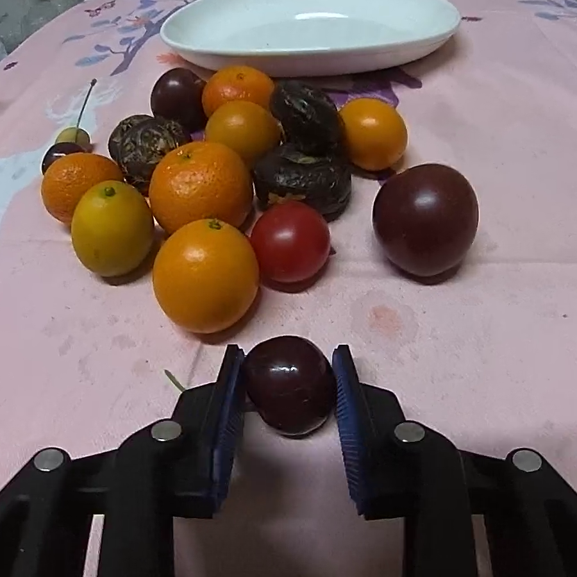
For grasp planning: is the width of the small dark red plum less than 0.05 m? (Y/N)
Y.

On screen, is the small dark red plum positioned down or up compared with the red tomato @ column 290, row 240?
down

